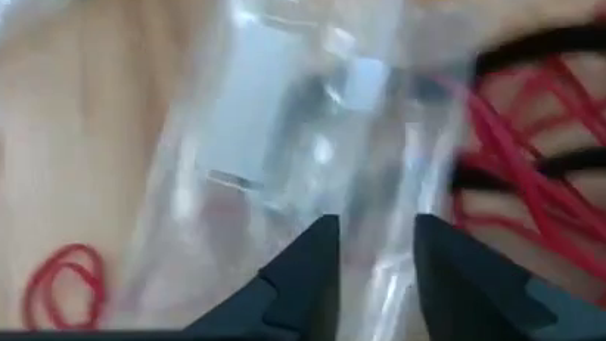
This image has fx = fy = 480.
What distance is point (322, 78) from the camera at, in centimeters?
Point (322, 78) appears at a camera distance of 15.4 cm.

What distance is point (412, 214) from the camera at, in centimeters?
Point (412, 214) appears at a camera distance of 12.9 cm.

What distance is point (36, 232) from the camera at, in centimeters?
Point (36, 232) appears at a camera distance of 20.2 cm.

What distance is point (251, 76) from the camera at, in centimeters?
Point (251, 76) appears at a camera distance of 16.7 cm.

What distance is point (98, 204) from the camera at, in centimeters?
Point (98, 204) appears at a camera distance of 19.2 cm.

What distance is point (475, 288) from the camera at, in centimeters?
Point (475, 288) appears at a camera distance of 7.0 cm.

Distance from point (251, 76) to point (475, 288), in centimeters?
Straight-line distance, point (475, 288) to point (251, 76): 11.8 cm.

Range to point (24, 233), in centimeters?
Looking through the camera, point (24, 233) is about 20.5 cm away.

